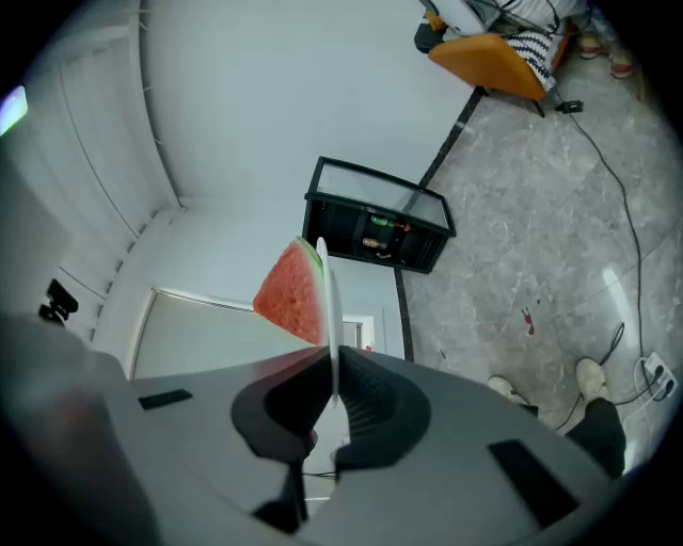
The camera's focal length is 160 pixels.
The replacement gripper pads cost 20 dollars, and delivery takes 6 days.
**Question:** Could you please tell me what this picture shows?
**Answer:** A gripper holds a white plate with a slice of watermelon on it in a room with pale walls and a grey floor, seen through a wide-angle lens and turned on its side.

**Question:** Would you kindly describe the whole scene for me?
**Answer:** The view is a sideways fisheye image of a room with white walls and a shiny grey floor. A gripper is in the foreground, with a black cabinet behind it and an orange seat with things on it off to one side. Cables and a white power strip lie on the floor, and the feet of people can be seen.

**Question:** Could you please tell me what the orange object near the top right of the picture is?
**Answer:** It looks like an orange chair with some things piled on it.

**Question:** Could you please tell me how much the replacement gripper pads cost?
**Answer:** 20 dollars.

**Question:** Which object lies further away from the lens, the surface at column 432, row 181 or the watermelon at column 294, row 295?
**Answer:** The surface at column 432, row 181

